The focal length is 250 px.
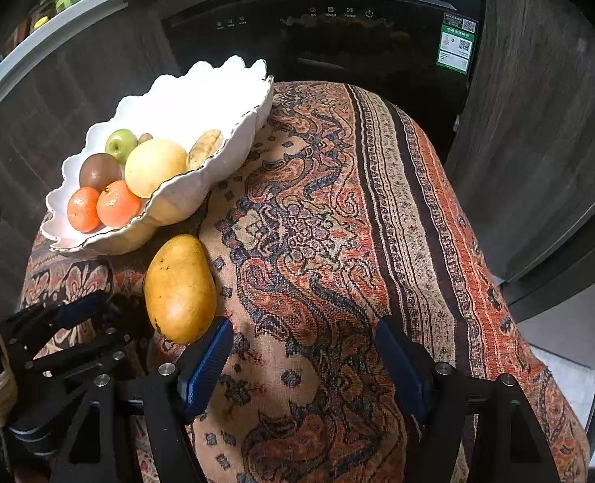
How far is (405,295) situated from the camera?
132 millimetres

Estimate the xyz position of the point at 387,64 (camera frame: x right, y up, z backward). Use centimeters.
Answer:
(12.7, 25.9, -26.9)

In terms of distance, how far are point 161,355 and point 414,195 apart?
0.717 feet

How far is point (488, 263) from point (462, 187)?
0.874ft

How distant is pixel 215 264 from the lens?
0.540ft

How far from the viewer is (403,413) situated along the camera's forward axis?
95mm

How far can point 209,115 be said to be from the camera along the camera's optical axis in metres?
0.252

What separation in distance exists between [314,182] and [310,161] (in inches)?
1.04

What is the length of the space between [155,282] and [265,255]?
0.075m

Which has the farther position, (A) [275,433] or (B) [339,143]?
(B) [339,143]

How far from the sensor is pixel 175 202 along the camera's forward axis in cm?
13.3

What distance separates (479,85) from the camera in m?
0.211

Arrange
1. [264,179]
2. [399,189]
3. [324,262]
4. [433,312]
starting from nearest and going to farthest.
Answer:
1. [433,312]
2. [324,262]
3. [399,189]
4. [264,179]

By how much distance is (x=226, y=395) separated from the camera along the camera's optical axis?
0.383ft

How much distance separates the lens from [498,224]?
37.8cm

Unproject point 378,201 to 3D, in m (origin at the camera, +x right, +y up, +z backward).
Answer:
(0.059, 0.030, -0.172)

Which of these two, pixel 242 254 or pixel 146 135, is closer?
pixel 242 254

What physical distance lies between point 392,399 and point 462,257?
10.3 cm

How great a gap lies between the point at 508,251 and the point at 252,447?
61.1 cm

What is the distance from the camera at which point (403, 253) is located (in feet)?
0.484

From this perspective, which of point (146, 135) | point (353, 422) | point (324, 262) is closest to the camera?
point (353, 422)

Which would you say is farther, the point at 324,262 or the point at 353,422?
the point at 324,262

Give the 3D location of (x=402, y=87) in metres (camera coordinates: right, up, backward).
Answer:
(0.154, 0.233, -0.290)
